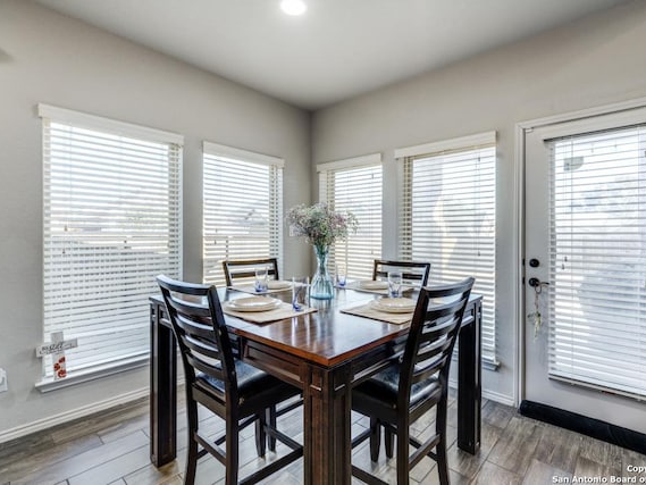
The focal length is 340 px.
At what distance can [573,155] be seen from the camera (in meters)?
2.24

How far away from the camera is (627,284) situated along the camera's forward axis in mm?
2041

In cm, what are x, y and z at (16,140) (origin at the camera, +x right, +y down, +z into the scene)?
(-188, -63, 214)

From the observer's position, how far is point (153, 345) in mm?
1859

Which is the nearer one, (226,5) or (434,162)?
(226,5)

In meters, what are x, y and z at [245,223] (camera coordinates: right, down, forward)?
(-0.76, -0.19, 3.36)

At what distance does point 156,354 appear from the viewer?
183 centimetres

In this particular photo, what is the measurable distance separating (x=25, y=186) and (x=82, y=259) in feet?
1.81

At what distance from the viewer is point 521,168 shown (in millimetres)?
2434

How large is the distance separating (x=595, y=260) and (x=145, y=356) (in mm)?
3309

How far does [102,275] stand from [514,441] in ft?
9.81

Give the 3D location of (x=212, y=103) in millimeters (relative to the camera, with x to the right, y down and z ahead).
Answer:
(-991, -1253, 3083)

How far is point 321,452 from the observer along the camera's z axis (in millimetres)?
1089

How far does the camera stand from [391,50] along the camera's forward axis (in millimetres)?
2626

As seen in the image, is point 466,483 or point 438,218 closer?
point 466,483

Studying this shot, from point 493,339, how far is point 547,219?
3.22ft

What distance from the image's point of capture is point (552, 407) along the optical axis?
2296 millimetres

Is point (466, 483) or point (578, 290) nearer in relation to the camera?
point (466, 483)

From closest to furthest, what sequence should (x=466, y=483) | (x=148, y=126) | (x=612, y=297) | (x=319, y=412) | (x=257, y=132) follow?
(x=319, y=412)
(x=466, y=483)
(x=612, y=297)
(x=148, y=126)
(x=257, y=132)

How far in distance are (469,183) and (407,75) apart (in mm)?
1144

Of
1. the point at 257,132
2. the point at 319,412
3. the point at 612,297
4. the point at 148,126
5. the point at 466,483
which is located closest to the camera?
the point at 319,412

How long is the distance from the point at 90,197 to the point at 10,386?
50.2 inches

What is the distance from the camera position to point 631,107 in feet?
6.56
